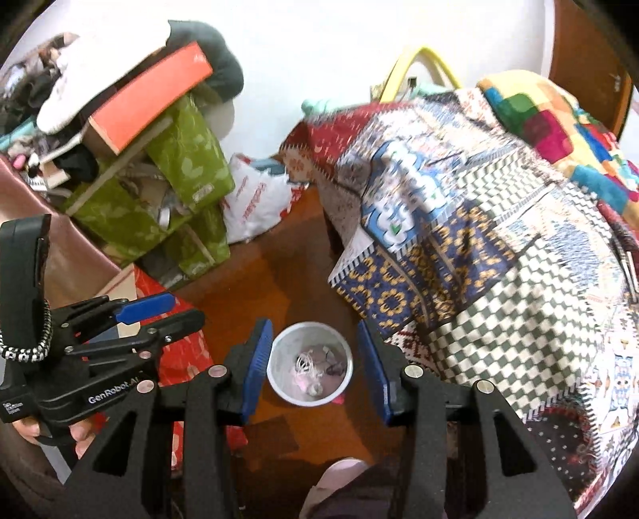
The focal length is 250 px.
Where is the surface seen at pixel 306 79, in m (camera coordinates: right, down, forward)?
(-0.020, -0.786, 0.835)

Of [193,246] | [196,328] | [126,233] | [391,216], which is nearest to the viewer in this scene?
[196,328]

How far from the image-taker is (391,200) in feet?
1.00

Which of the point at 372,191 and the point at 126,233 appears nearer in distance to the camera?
the point at 372,191

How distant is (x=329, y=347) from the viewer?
634mm

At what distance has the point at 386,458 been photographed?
1.611ft

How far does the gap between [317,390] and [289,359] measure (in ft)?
0.38

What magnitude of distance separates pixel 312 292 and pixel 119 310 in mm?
657

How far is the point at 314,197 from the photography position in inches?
38.97

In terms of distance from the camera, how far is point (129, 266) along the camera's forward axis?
554mm

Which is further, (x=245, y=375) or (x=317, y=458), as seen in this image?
(x=317, y=458)

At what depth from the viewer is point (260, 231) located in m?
0.93

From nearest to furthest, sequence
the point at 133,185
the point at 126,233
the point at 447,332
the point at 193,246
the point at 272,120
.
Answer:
the point at 447,332, the point at 133,185, the point at 126,233, the point at 193,246, the point at 272,120

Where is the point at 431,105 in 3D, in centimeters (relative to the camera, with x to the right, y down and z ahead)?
(24.7, -32.7, 38.9)

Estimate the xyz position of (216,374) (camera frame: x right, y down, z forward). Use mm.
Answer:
(-32, 38, 74)

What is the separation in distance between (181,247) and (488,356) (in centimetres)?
86.5

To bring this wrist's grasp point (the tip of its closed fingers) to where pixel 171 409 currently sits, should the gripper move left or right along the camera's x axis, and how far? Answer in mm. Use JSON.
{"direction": "left", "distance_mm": 47}

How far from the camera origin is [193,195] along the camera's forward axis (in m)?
0.55

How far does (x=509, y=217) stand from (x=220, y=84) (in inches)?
33.72

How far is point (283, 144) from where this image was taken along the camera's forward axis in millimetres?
516

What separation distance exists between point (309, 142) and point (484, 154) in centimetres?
33.0

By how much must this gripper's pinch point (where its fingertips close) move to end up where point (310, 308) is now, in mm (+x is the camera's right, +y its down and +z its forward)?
(-4, 101, 632)

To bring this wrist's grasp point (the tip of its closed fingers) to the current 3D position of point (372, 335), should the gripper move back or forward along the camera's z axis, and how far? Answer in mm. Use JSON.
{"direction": "back", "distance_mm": 29}

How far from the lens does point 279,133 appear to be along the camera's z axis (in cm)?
100.2

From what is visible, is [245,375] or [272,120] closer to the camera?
[245,375]

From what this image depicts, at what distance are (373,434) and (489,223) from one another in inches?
23.17

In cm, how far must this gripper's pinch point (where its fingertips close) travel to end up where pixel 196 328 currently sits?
9.6
